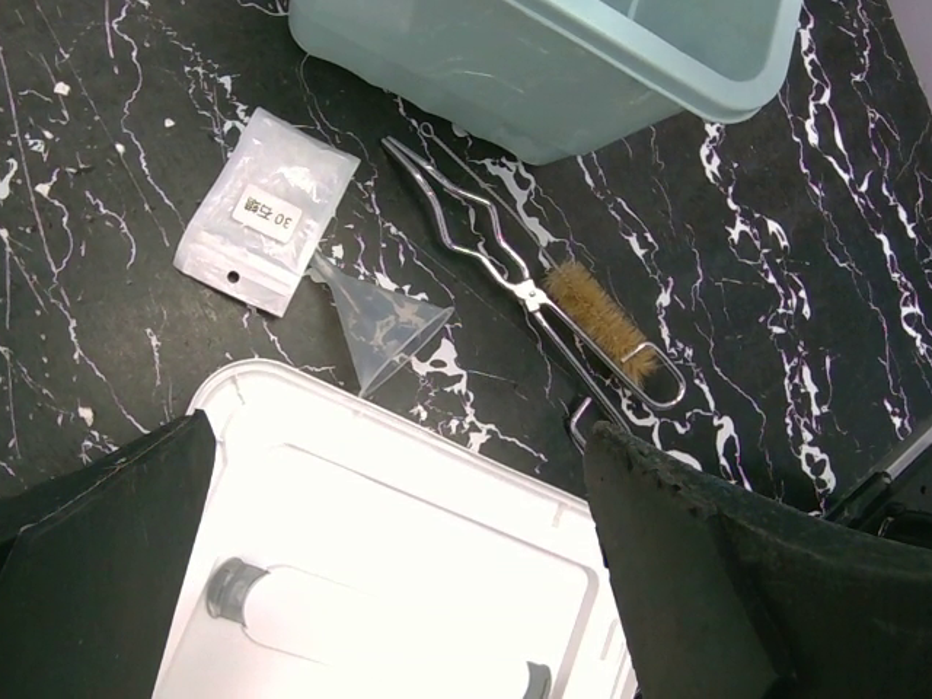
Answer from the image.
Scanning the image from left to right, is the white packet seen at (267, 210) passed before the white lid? Yes
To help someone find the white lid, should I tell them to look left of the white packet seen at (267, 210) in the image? No
